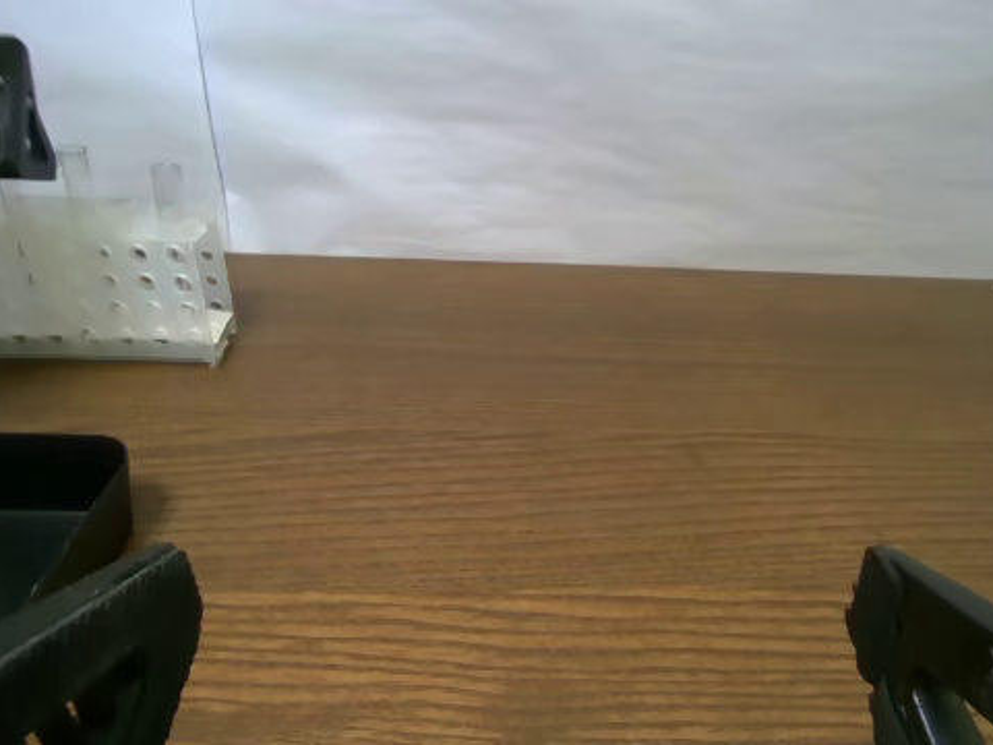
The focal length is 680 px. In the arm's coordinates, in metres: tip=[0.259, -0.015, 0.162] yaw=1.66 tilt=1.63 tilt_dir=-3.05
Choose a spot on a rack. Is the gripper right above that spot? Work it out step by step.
Rack: at (61, 292)
Where the gripper would land: below the picture
Gap right in the picture ~ -0.309 m
Gap up in the picture ~ 0.303 m
Picture right, in the arm's axes = (cos(yaw), sin(yaw)) = (cos(1.66), sin(1.66)) = (-0.089, 0.996)
Picture up, in the arm's axes = (-sin(yaw), cos(yaw)) = (-0.996, -0.089)
Move = gap right * picture right + gap up * picture up = -0.309 * (-0.089, 0.996) + 0.303 * (-0.996, -0.089) = (-0.274, -0.335) m
New position = tip + move = (0.259, -0.015) + (-0.274, -0.335) = (-0.015, -0.350) m
Distance to move = sqrt((-0.274)**2 + (-0.335)**2) = 0.433 m
Lined up (within 0.02 m)? 0.433 >= 0.02, so no
